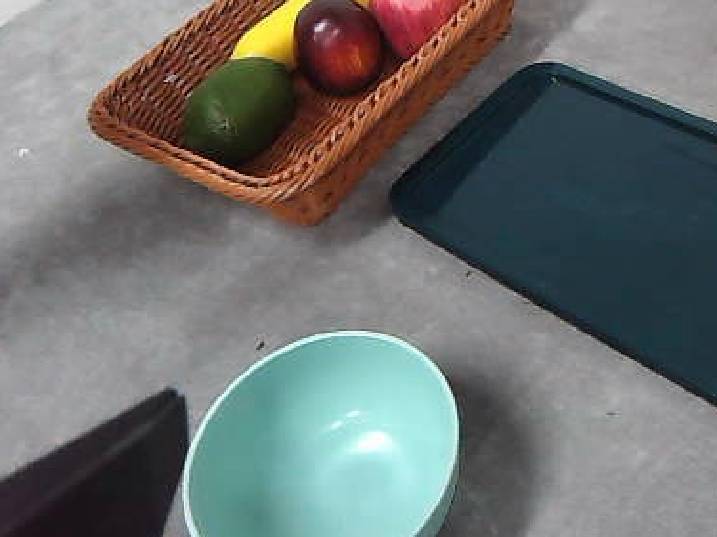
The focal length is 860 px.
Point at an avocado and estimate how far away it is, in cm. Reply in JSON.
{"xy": [238, 109], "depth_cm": 54.3}
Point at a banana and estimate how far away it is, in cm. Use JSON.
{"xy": [272, 35], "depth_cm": 60.5}
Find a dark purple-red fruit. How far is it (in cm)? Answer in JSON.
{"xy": [339, 44], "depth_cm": 57.0}
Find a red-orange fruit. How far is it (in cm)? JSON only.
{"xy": [419, 0], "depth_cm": 56.7}
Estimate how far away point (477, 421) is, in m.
0.425
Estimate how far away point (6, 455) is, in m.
0.462
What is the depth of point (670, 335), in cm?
43.2
